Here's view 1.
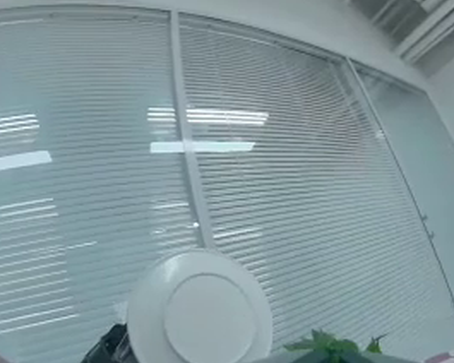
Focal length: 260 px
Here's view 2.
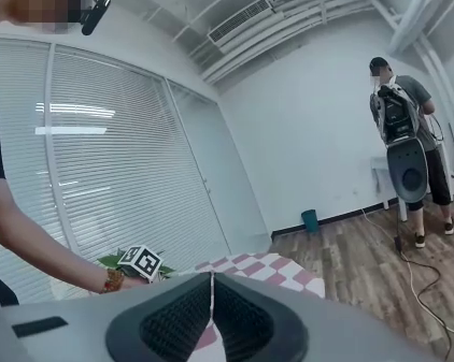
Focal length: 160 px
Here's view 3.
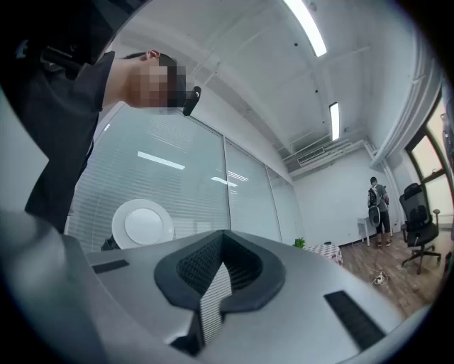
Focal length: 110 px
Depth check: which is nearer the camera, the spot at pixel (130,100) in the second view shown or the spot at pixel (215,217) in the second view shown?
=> Going with the spot at pixel (130,100) in the second view shown.
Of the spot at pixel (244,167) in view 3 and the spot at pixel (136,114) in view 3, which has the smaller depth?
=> Looks like the spot at pixel (136,114) in view 3.
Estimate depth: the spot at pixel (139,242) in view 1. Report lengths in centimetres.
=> It's roughly 73 centimeters from the lens.
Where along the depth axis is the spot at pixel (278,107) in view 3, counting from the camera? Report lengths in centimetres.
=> 201 centimeters.
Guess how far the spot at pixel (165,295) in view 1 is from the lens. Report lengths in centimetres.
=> Looks like 23 centimeters.
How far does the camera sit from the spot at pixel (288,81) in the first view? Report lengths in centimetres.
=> 127 centimeters, roughly.
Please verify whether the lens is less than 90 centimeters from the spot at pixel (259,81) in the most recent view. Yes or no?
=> no
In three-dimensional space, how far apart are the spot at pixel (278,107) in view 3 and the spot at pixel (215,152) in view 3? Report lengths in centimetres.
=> 204 centimeters or so.
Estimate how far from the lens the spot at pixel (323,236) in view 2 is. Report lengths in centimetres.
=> Roughly 191 centimeters from the viewpoint.
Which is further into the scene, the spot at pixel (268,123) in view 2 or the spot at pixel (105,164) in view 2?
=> Farther: the spot at pixel (268,123) in view 2
